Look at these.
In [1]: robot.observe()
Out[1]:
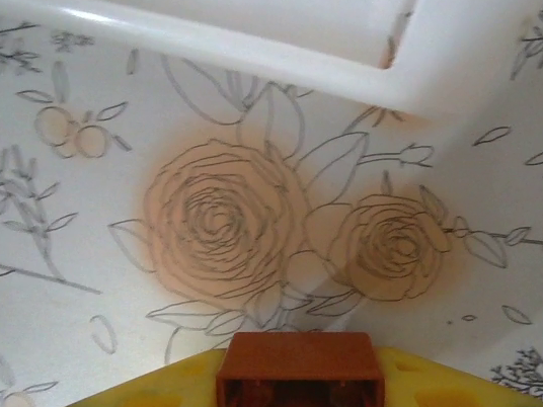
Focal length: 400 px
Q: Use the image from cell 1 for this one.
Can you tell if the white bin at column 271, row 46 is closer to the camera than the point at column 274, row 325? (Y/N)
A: Y
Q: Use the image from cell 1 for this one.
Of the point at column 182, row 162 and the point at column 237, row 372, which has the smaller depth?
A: the point at column 237, row 372
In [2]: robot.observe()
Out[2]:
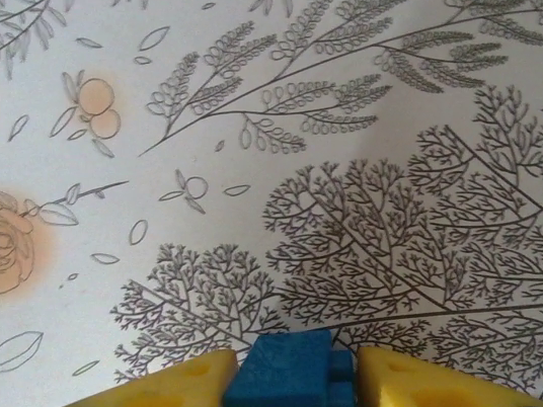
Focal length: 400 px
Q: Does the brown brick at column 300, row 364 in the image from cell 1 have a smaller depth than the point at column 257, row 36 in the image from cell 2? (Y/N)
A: Y
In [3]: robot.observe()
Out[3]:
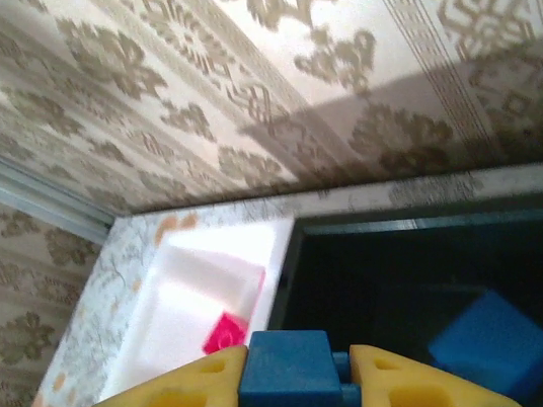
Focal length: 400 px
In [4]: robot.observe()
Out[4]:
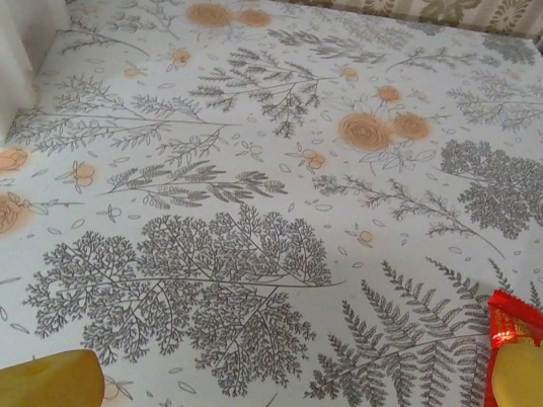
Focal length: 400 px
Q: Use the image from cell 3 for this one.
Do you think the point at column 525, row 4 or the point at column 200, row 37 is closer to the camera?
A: the point at column 525, row 4
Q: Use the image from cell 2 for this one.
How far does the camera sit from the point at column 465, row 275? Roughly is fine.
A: 9 cm
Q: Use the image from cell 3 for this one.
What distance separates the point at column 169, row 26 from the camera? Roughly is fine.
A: 22 cm
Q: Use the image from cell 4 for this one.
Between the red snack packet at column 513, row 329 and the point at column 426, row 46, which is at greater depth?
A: the point at column 426, row 46
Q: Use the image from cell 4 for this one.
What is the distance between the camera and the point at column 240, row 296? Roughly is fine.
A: 21 cm
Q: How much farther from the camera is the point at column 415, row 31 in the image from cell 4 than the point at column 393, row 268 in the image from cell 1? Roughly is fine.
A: 30 cm
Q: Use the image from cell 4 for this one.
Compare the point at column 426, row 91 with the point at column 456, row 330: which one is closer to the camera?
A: the point at column 456, row 330
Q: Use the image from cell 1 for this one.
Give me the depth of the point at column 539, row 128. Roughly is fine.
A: 9 cm
